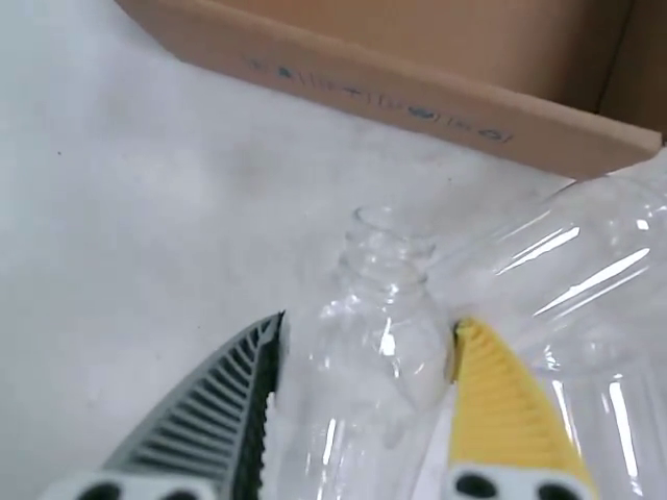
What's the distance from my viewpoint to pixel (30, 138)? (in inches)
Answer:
7.4 in
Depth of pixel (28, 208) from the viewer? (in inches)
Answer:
7.4 in
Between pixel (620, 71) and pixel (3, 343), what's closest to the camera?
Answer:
pixel (620, 71)
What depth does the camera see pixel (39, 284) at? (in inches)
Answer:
7.4 in
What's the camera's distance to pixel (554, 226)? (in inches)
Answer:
6.7 in
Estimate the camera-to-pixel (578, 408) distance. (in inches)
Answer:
6.8 in
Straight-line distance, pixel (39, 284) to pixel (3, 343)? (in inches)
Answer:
1.1 in
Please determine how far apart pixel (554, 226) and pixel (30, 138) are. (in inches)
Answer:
8.0 in
